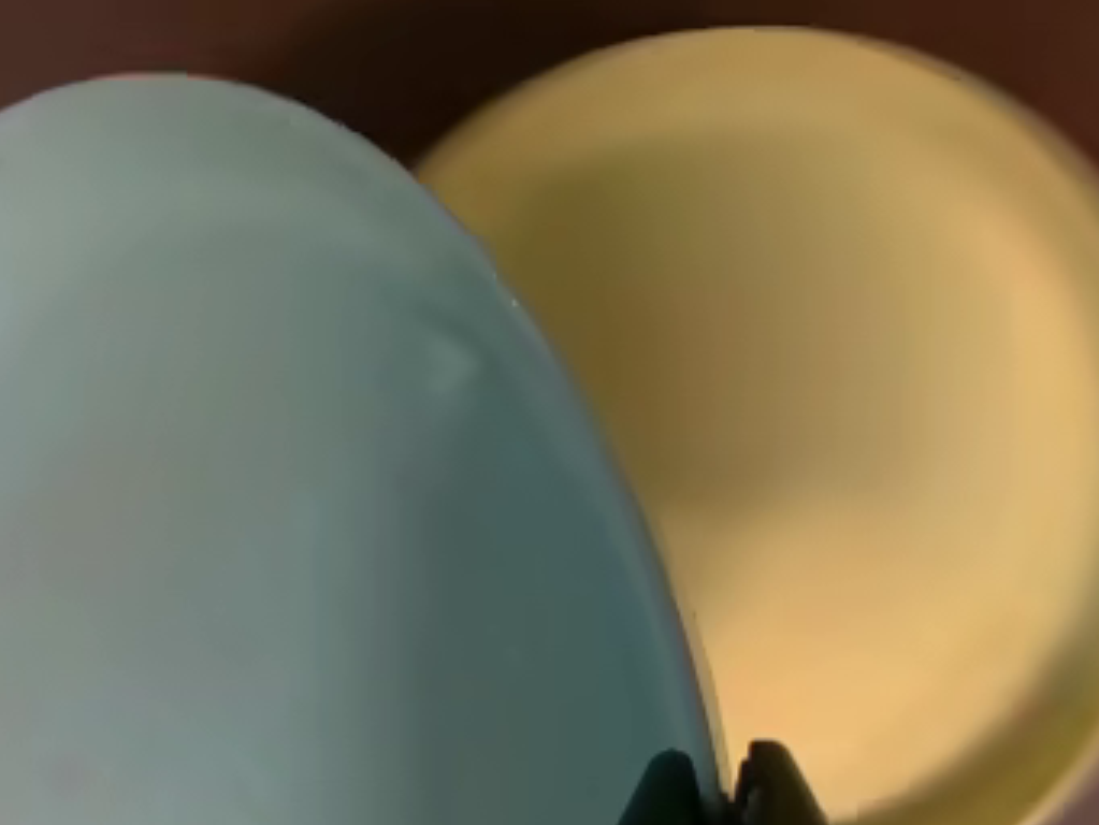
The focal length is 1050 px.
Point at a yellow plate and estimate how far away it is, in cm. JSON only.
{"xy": [836, 275], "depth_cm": 23.2}
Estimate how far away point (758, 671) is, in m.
0.23
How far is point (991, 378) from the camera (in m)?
0.22
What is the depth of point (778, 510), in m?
0.23
